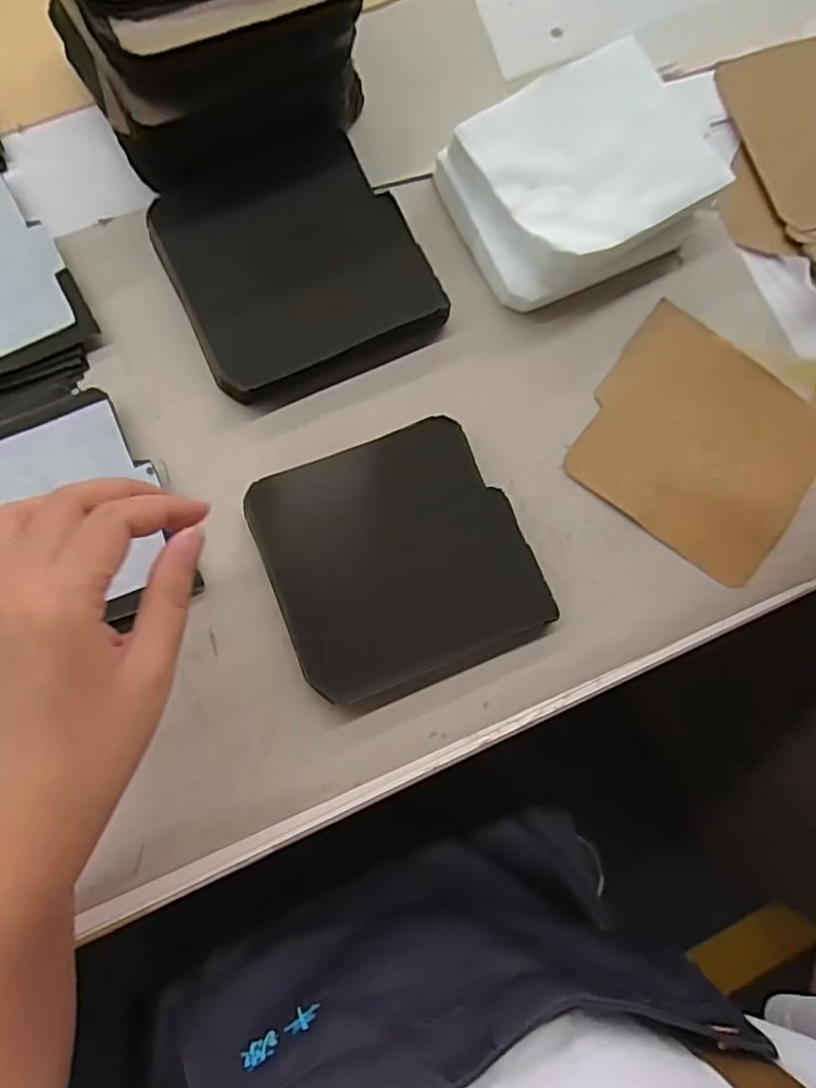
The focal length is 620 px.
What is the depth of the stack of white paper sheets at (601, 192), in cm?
36.4
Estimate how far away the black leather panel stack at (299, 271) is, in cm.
36.3
